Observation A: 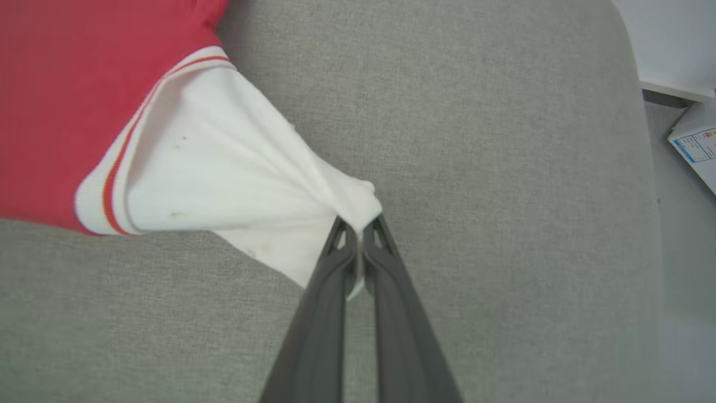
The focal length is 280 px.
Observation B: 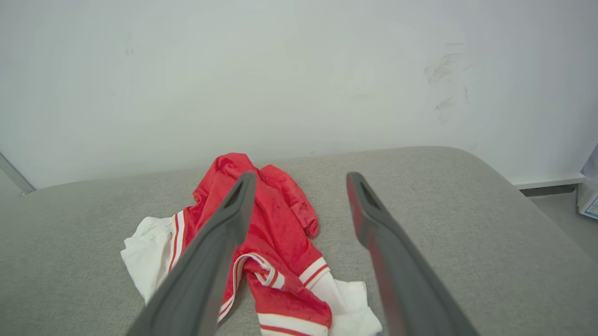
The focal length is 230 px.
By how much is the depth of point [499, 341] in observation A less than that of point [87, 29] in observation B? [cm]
32.9 cm
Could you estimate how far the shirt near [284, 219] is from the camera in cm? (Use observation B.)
29.1 cm
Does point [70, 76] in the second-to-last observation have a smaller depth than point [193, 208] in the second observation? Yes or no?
yes
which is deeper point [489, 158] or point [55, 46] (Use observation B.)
point [489, 158]
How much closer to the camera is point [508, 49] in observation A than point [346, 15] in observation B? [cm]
26.4 cm
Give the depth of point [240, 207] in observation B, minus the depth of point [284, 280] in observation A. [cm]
-8.2 cm
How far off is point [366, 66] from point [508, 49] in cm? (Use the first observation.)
11.8 cm
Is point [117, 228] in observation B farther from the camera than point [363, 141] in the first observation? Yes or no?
yes
